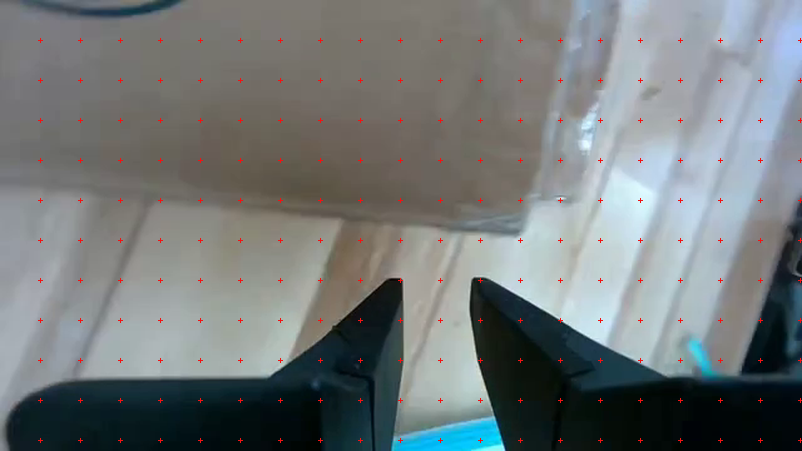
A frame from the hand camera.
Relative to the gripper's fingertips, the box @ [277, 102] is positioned 0.061 m left, 0.048 m up and 0.073 m forward.
